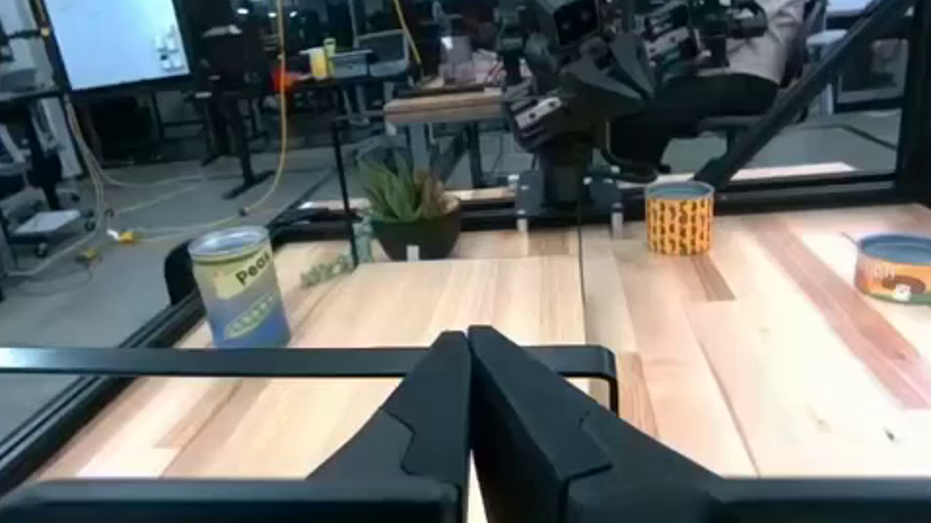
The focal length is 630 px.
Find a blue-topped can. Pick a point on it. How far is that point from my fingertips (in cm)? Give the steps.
Where the fingertips would meet: pixel (463, 356), depth ≈ 11.0 cm
Blue-topped can: pixel (232, 251), depth ≈ 52.6 cm
Forward = object depth − fingertip depth = 52.6 − 11.0 = 41.6 cm
Right of the fingertips ≈ -15.4 cm
Down from the fingertips ≈ -1.4 cm
Total distance = √(forward² + right² + down²) = √(41.6² + (-15.4)² + (-1.4)²) = 44.4 cm
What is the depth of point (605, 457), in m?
0.062
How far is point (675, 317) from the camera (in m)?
0.502
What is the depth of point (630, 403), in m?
0.406
